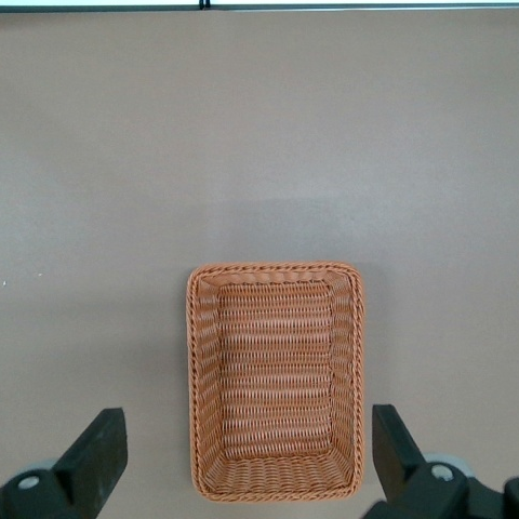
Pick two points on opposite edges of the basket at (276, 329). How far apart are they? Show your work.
True size ~ 24.2 cm
Edge pixels: (189, 383), (362, 380)
Apparent size = sqrt((362 - 189)**2 + (383 - 380)**2) = 173 px
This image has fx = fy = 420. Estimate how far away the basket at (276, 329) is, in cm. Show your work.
Distance = focal length * true size / apparent size = 420 * 24.2 / 173 = 58.8 cm
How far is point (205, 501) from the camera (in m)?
0.65
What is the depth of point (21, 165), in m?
0.63
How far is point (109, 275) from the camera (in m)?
0.64
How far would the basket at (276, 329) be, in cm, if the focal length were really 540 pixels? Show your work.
Distance = focal length * true size / apparent size = 540 * 24.2 / 173 = 75.5 cm
